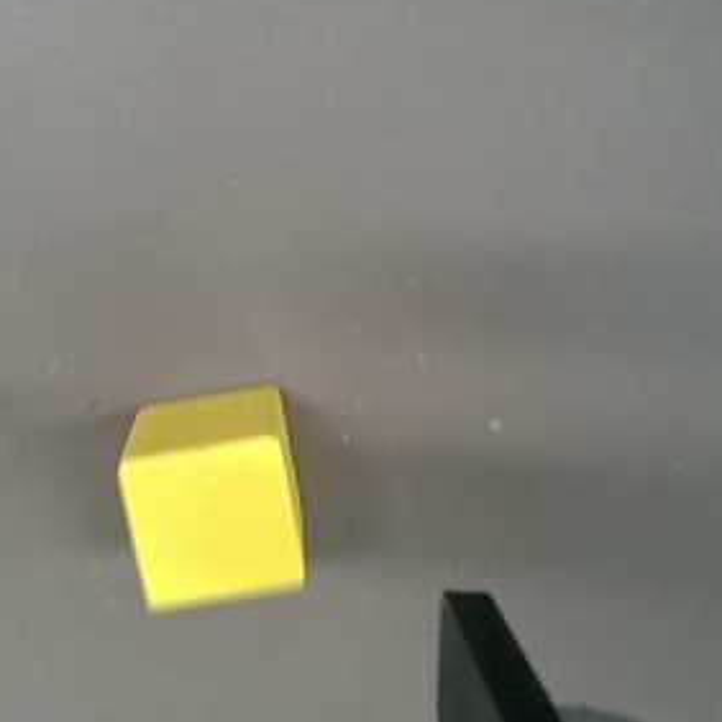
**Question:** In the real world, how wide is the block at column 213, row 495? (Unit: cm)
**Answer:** 5.3

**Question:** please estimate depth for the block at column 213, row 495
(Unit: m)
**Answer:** 0.295

